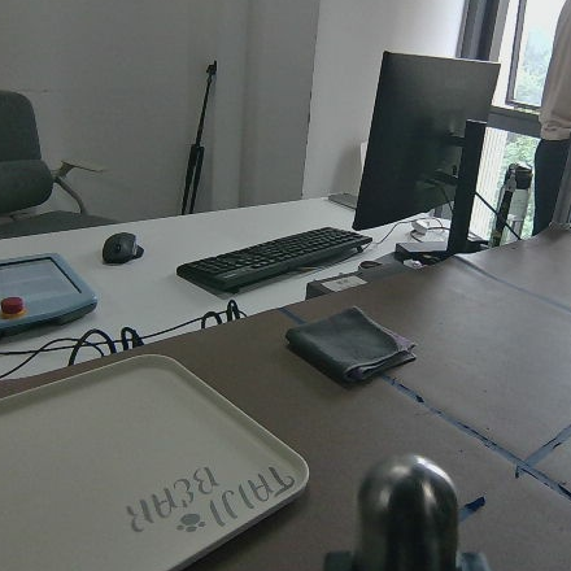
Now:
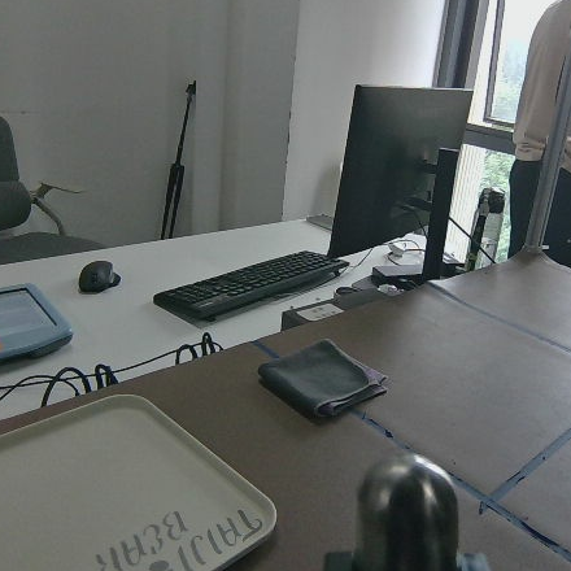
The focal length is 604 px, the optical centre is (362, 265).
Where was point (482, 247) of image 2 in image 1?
[508, 223]
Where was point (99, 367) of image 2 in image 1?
[125, 331]
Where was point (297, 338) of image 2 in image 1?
[324, 305]
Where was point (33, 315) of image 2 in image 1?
[57, 283]
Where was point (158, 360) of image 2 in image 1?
[183, 327]
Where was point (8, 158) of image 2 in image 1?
[30, 137]
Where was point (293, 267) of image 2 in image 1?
[316, 242]
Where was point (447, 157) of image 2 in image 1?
[474, 130]
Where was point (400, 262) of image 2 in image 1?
[423, 240]
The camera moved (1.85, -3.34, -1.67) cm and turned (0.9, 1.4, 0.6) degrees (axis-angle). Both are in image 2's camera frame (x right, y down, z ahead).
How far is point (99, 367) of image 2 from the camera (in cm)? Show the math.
Same point in image 1: (125, 331)
Lens distortion: small
With the camera's turn undone = (125, 331) rotated by (-0.9, -1.4, -0.6) degrees = (108, 344)
Parallax in y = 344 - 367 = -23 px
Pixels from centre = 344 - 265 = 79 px
Depth = (focal length * move down - pixels from centre * move ahead) / parallax = (604 * (-3.34) - 79 * (-1.67)) / (-23) = (-2017.36 - (-131.93)) / (-23) = -1885.43 / (-23) = 82.0 cm
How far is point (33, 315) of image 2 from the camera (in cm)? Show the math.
Same point in image 1: (57, 283)
Lens distortion: small
With the camera's turn undone = (57, 283) rotated by (-0.9, -1.4, -0.6) degrees = (38, 296)
Parallax in y = 296 - 315 = -19 px
Pixels from centre = 296 - 265 = 31 px
Depth = (focal length * move down - pixels from centre * move ahead) / parallax = (604 * (-3.34) - 31 * (-1.67)) / (-19) = (-2017.36 - (-51.77)) / (-19) = -1965.59 / (-19) = 103.5 cm
